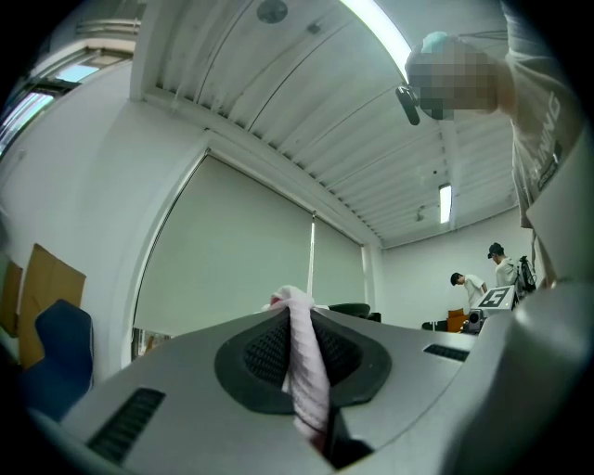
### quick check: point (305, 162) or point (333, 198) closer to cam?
point (305, 162)

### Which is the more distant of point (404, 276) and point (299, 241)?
point (404, 276)

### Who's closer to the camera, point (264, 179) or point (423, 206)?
point (264, 179)

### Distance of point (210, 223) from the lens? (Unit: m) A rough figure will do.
1.2

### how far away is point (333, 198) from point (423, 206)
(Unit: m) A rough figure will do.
1.9

